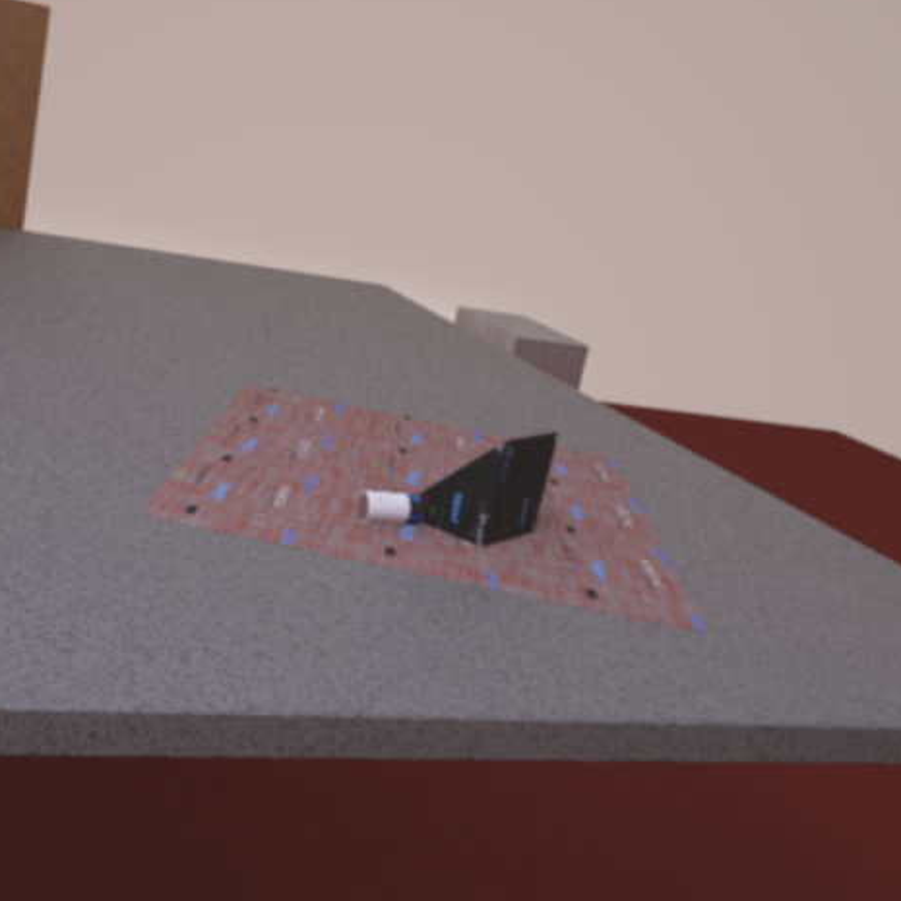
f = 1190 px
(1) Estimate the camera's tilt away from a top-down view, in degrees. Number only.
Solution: 76
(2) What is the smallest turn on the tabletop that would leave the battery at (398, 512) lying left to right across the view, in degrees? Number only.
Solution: 27
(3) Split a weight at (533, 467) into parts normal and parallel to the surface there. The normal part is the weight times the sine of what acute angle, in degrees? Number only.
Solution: 0
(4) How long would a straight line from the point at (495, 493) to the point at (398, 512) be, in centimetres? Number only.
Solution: 8.1
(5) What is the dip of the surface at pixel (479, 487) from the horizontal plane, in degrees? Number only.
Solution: 90
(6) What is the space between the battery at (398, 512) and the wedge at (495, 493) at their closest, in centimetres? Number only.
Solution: 0.6
